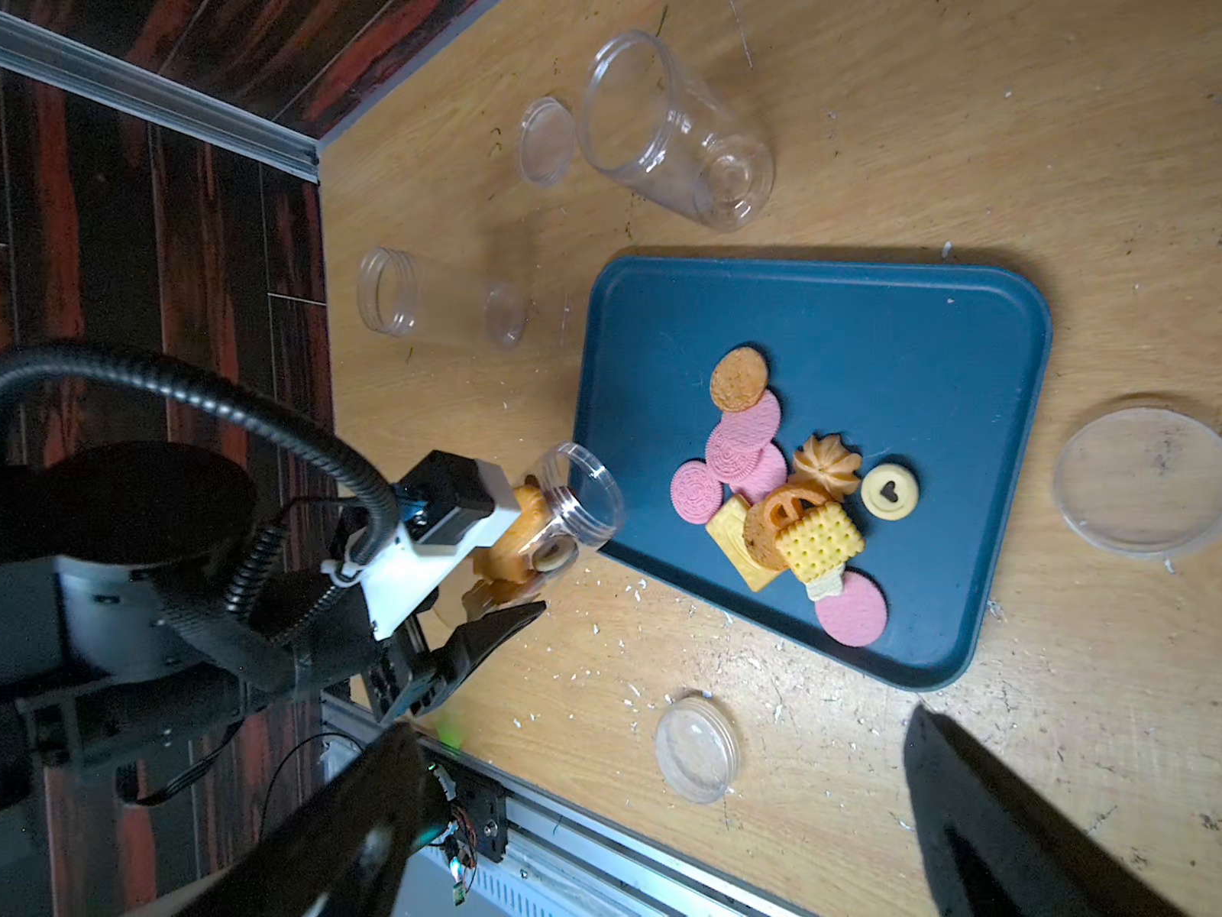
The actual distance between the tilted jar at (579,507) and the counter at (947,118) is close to 29 centimetres.
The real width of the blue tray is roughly 31 centimetres.
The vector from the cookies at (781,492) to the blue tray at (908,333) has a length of 11 centimetres.
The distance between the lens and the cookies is 31 centimetres.
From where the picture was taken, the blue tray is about 29 centimetres away.
